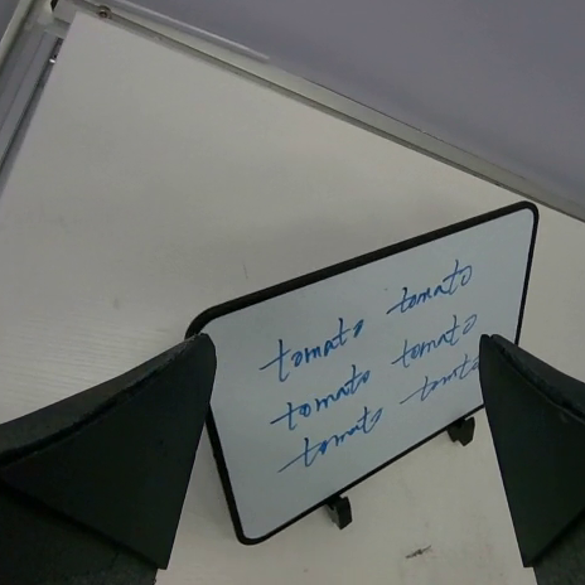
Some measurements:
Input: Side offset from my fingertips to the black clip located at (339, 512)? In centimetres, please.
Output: left by 1.6cm
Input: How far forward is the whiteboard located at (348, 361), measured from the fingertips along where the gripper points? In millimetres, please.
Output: about 103mm
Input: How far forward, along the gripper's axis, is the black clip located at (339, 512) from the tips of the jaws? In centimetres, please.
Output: about 3.3cm
